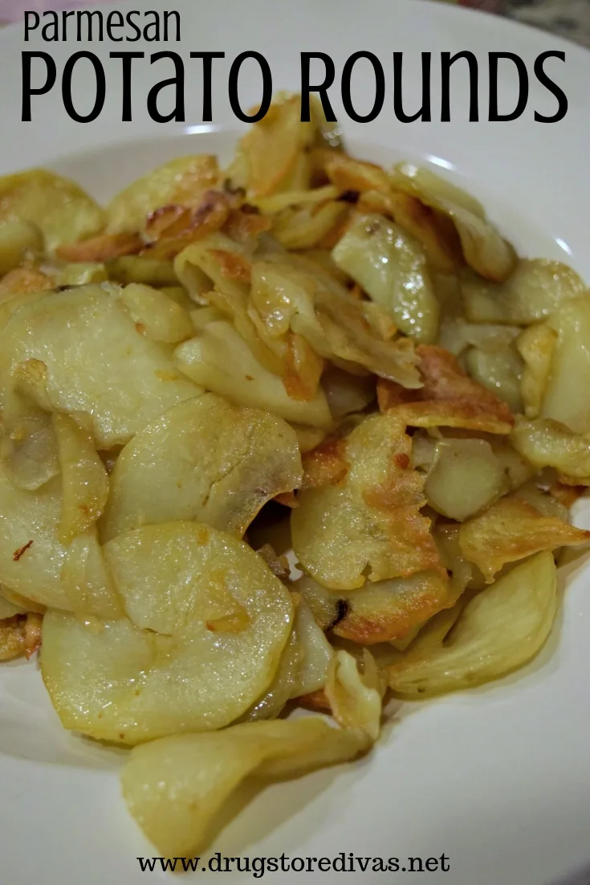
Am I right that pixel <288, 57> is closer to the camera than pixel <281, 279>, or not? Write 1 for yes and 0 for no.
0
Is the cooked potato seen at <170, 637> out past 0.1 metres from the camera? Write 1 for yes and 0 for no.
1
How far away does pixel <241, 144> sit from the point where this was shot?
about 0.328 metres
